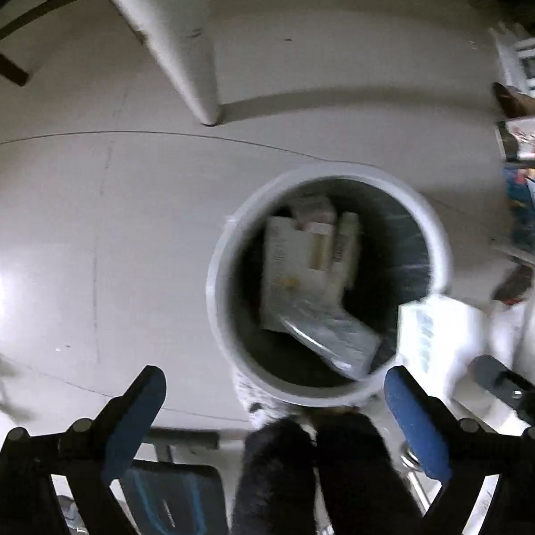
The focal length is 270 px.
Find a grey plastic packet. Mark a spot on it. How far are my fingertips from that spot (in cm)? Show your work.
Where the fingertips would meet: pixel (274, 359), depth ~ 13.1 cm
Grey plastic packet: pixel (319, 325), depth ~ 30.3 cm
Forward = object depth - fingertip depth = 30.3 - 13.1 = 17.2 cm
Right of the fingertips ~ 5.0 cm
Down from the fingertips ~ 0.6 cm
Total distance = sqrt(forward**2 + right**2 + down**2) = sqrt(17.2**2 + 5.0**2 + 0.6**2) = 17.9 cm
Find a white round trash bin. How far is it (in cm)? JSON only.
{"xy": [405, 257], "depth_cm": 29.6}
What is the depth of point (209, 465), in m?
0.565
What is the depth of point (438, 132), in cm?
45.0
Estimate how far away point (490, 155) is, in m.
0.475
